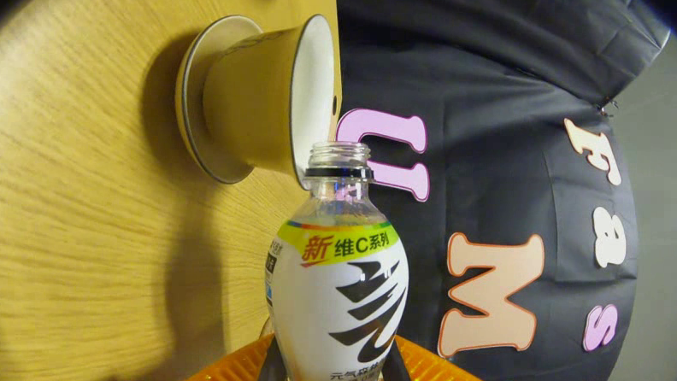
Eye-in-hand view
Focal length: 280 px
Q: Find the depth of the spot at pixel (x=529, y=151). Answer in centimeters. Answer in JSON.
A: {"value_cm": 75.3}
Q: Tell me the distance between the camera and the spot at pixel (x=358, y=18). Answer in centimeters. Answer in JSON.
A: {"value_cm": 79.8}
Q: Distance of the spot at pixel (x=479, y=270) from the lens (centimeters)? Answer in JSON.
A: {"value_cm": 64.9}
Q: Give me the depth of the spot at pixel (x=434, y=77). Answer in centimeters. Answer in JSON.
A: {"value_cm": 80.3}
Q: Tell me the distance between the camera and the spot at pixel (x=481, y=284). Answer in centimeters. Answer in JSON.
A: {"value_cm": 63.0}
